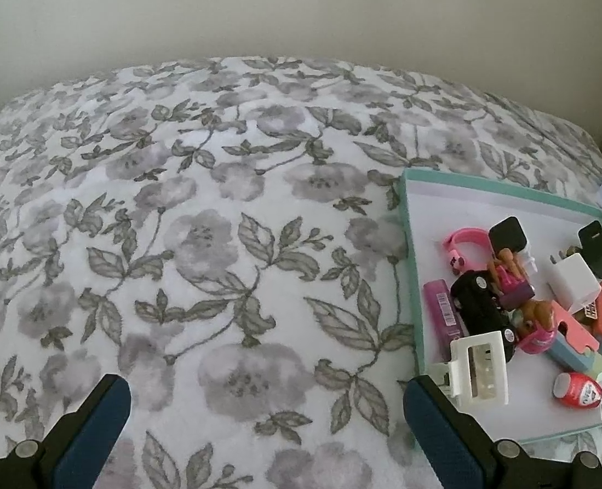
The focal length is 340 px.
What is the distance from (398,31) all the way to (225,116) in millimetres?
328

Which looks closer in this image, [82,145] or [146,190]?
[146,190]

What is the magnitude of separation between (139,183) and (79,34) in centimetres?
48.6

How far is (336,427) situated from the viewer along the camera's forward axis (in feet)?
0.649

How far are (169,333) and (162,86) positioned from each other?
40.6cm

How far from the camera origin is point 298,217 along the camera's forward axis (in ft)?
0.977

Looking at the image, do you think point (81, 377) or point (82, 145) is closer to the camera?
point (81, 377)

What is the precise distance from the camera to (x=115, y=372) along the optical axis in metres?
0.213

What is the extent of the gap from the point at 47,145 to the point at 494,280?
58.4cm

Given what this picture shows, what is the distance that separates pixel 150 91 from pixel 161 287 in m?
0.362

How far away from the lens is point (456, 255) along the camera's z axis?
0.835 feet

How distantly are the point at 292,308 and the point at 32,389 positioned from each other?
23.6cm

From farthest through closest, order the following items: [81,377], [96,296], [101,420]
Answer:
[96,296]
[81,377]
[101,420]

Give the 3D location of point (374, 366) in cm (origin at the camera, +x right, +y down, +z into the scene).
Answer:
(5.4, 8.4, 22.3)

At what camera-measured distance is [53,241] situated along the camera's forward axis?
28.6cm

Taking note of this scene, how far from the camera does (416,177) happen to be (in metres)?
0.297

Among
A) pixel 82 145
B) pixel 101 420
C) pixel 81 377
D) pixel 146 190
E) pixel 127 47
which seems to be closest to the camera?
pixel 101 420

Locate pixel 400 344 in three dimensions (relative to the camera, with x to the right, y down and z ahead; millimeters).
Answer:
(74, 71, 232)

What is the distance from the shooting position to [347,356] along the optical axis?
22.7 cm

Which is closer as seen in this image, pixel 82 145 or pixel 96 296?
pixel 96 296

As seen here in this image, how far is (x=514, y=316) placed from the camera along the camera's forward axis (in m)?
0.209

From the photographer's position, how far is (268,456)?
0.607 feet

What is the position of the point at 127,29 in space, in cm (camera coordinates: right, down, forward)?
(-30.8, -42.3, 48.3)
